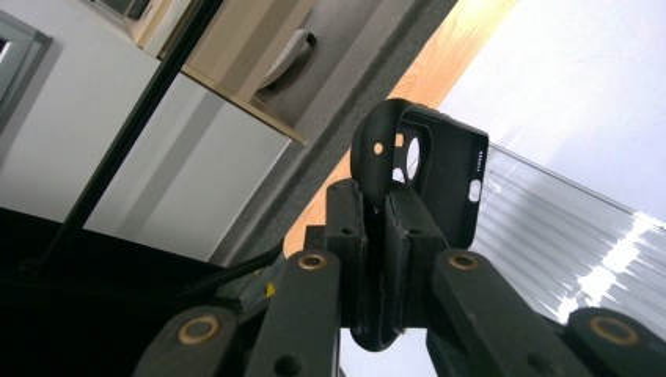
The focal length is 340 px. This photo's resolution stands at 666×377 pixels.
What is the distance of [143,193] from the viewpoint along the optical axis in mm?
1274

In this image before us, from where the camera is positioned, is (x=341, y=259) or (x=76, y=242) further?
(x=76, y=242)

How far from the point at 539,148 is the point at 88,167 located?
1299mm

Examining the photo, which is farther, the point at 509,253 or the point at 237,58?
the point at 237,58

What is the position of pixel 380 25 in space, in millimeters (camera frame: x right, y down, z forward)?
(208, -721, 1504)

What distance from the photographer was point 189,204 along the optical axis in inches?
54.79

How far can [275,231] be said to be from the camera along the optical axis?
1.484m

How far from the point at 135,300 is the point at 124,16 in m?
1.121

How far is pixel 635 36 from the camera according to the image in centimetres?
27.4

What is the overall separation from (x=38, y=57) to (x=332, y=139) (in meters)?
0.971

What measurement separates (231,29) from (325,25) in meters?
0.755

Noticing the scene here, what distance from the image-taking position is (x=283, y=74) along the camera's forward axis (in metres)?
1.894

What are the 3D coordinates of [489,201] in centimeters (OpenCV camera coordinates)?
(13.7, 1.2, 30.0)

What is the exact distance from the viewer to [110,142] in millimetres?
1123

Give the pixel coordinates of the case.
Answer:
(428, 168)

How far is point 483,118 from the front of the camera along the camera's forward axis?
0.335m

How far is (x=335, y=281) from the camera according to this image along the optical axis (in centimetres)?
6.6

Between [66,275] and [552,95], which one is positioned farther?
[66,275]
